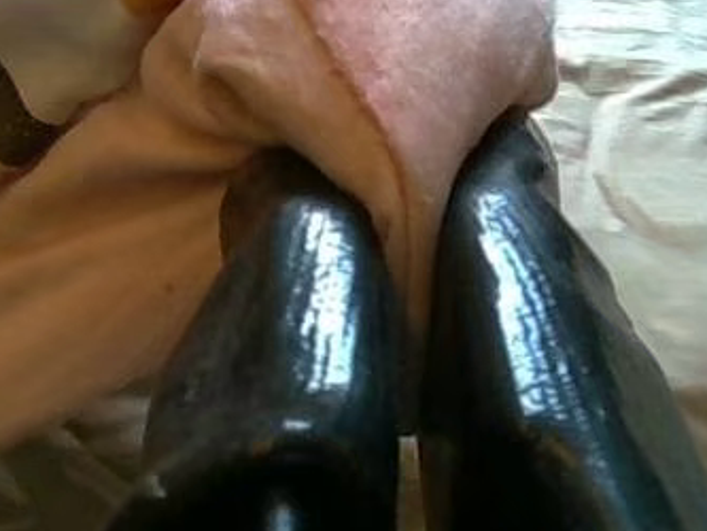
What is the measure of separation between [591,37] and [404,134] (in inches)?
24.00

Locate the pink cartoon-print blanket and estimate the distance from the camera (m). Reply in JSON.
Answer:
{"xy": [376, 7], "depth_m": 0.072}

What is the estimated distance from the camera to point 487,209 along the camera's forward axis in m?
0.062

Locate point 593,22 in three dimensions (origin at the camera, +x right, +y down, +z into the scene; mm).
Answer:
(182, -186, 639)

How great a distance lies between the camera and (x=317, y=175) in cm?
6.7

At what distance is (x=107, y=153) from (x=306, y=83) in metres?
0.048

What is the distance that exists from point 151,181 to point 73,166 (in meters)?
0.016

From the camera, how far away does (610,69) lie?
60.8cm

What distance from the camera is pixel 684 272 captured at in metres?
0.507

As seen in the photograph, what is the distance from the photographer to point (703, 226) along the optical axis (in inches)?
21.02

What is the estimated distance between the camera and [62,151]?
114mm

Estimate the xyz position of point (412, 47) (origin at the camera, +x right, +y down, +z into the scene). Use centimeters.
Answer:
(0.5, -1.8, 7.0)

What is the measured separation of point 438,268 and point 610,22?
0.640 meters

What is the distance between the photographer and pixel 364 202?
64 mm

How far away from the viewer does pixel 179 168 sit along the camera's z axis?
9.8 cm
